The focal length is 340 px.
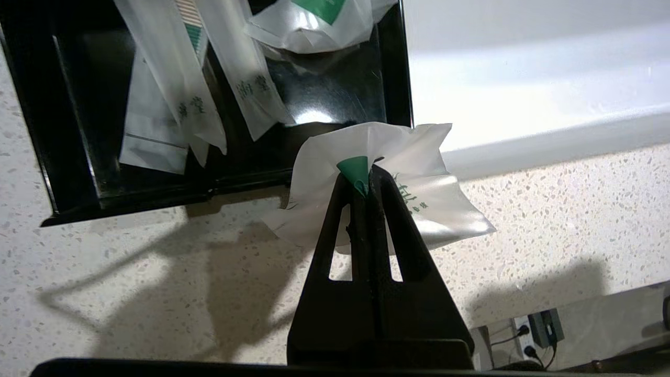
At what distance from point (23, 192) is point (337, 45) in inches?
8.98

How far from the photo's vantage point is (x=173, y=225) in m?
0.240

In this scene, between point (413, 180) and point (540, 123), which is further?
point (540, 123)

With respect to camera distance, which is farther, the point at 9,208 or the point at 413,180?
the point at 9,208

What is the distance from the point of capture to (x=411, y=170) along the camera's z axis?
0.468 ft

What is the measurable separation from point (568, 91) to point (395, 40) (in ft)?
0.543

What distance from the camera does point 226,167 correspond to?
0.228 metres

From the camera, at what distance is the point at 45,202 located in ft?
0.731

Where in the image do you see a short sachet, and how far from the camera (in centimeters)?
[418, 199], 13.9 centimeters

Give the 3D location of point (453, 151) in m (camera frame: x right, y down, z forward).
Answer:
(0.093, -0.032, 0.267)

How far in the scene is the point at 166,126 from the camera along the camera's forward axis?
0.696 feet

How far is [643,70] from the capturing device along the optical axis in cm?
28.6

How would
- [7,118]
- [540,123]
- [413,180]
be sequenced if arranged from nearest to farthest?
[413,180] → [7,118] → [540,123]

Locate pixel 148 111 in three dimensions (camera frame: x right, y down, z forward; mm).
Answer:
(-117, -50, 209)

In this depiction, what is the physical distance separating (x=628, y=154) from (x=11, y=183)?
475 mm

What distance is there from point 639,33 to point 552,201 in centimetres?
15.9

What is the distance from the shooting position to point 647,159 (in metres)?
0.296

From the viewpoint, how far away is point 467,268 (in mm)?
279

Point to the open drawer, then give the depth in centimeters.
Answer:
(68, 156), 19.4 centimeters
